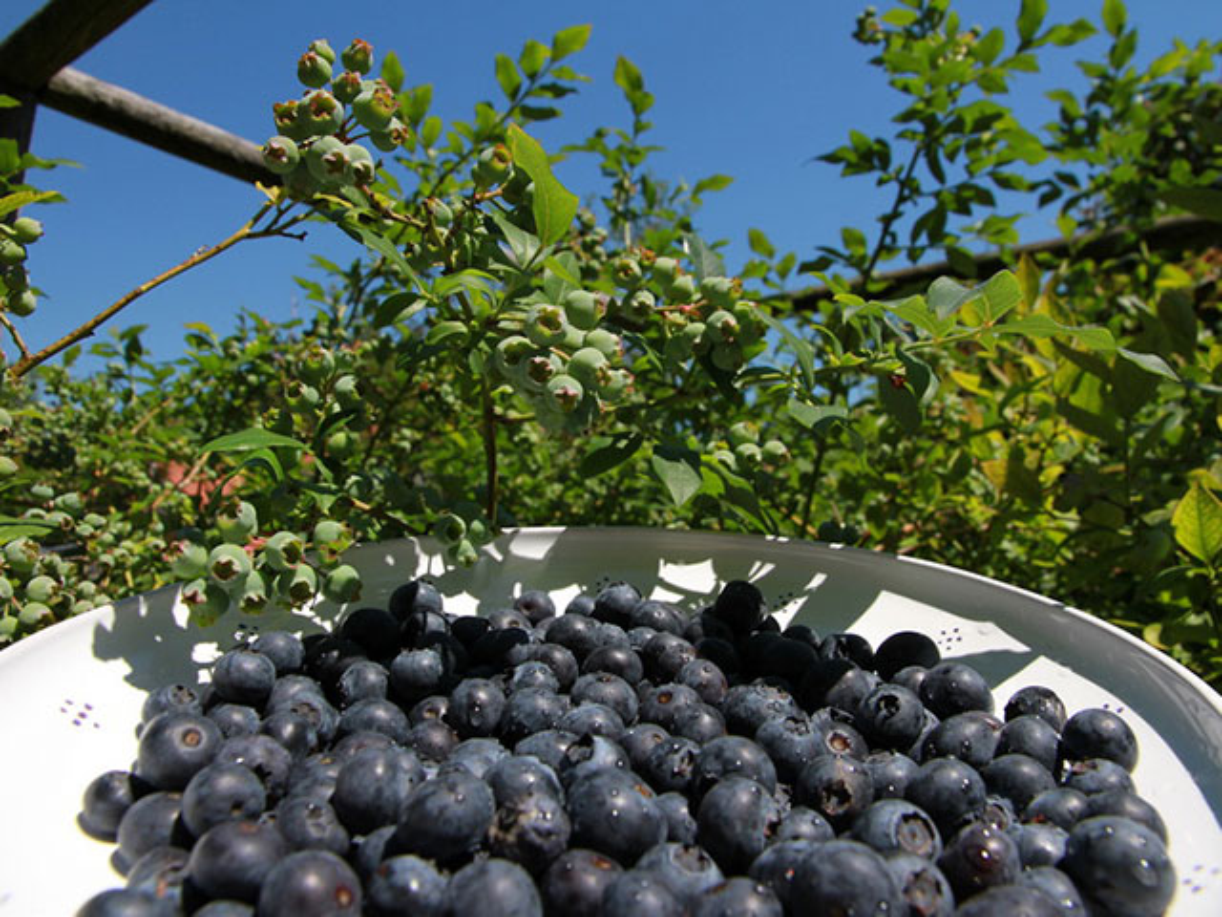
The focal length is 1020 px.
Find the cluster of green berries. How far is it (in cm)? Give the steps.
Location: (262, 566)
Endpoints: (170, 570), (354, 568)
Size in the image = sqrt((354 - 170)^2 + (570 - 568)^2) = 184 px
Real size: about 5.0 cm
Depth = focal length * real size / size in the image = 1020 * 5.0 / 184 = 27.7 cm
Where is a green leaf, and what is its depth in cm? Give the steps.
Location: (545, 188)
Endpoints: (516, 125), (562, 235)
Size in the image = sqrt((562 - 516)^2 + (235 - 125)^2) = 119 px
Real size: about 3.3 cm
Depth = focal length * real size / size in the image = 1020 * 3.3 / 119 = 28.3 cm
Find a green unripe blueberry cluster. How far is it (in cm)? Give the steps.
Location: (333, 123)
Endpoints: (298, 195), (369, 44)
Size in the image = sqrt((369 - 298)^2 + (195 - 44)^2) = 167 px
Real size: about 4.7 cm
Depth = focal length * real size / size in the image = 1020 * 4.7 / 167 = 28.7 cm
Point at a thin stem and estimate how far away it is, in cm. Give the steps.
Location: (155, 283)
Endpoints: (10, 371), (304, 214)
Size in the image = sqrt((304 - 10)^2 + (371 - 214)^2) = 333 px
Real size: about 9.6 cm
Depth = focal length * real size / size in the image = 1020 * 9.6 / 333 = 29.4 cm
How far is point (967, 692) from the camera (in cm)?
28.5
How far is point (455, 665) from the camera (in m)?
0.302
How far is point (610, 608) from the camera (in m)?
0.335
